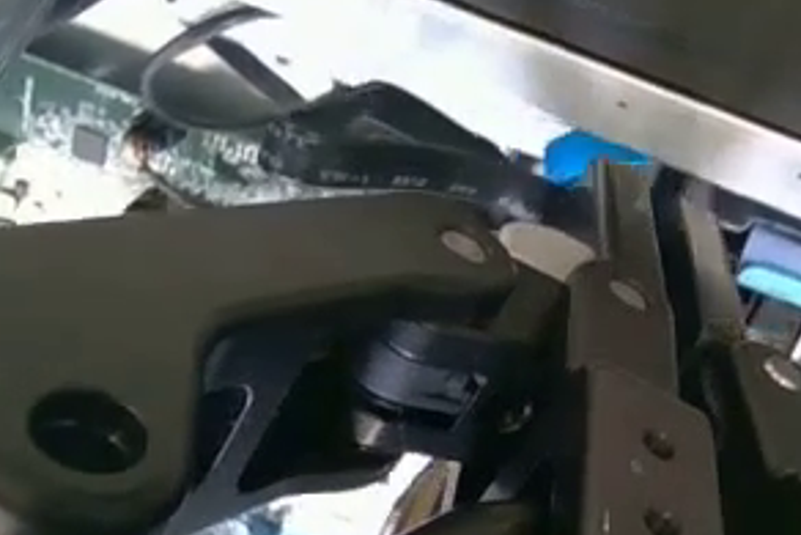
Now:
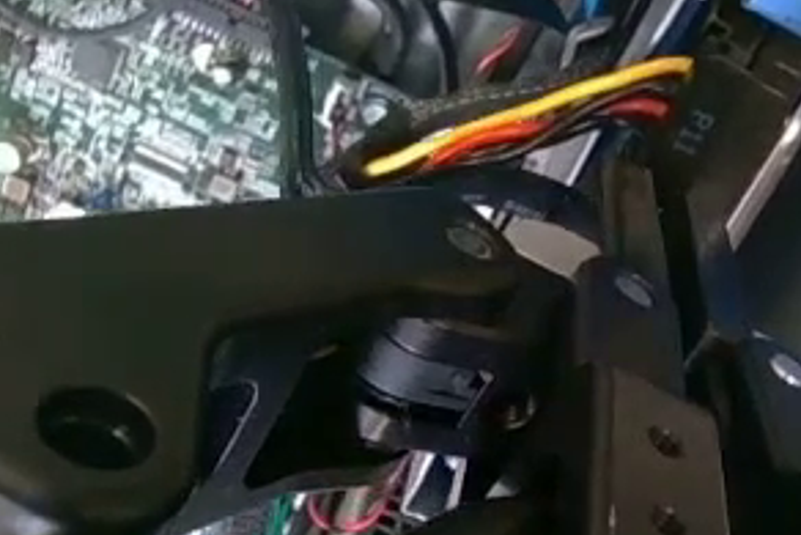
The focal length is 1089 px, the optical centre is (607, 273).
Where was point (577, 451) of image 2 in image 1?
on the gripper
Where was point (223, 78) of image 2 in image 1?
hidden
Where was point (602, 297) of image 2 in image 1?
on the gripper
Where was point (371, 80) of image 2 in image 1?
hidden
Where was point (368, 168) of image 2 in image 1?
hidden
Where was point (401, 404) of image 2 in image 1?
on the gripper
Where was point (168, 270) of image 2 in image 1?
on the gripper
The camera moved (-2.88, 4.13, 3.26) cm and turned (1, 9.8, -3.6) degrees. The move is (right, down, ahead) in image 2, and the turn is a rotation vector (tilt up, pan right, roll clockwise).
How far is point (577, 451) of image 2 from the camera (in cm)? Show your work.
Match in image 1: it moves with the camera, so can't triangulate
Depth by eye ≈ 8.9 cm
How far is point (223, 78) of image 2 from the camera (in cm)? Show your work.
Match in image 1: hidden, so can't triangulate
Depth by eye ≈ 28.7 cm
